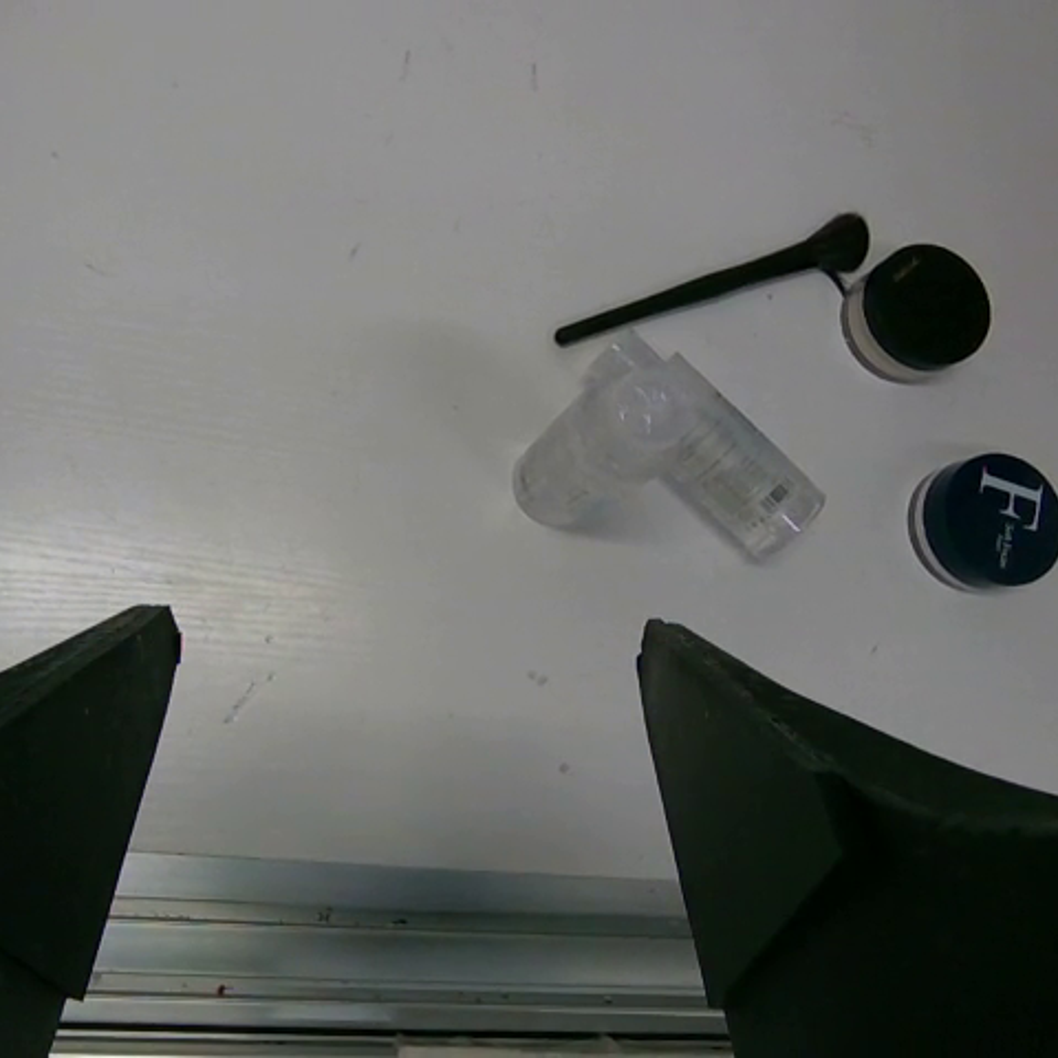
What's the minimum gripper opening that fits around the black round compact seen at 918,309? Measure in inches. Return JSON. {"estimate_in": 2.7}
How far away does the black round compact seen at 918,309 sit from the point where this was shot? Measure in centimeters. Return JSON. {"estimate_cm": 40.8}
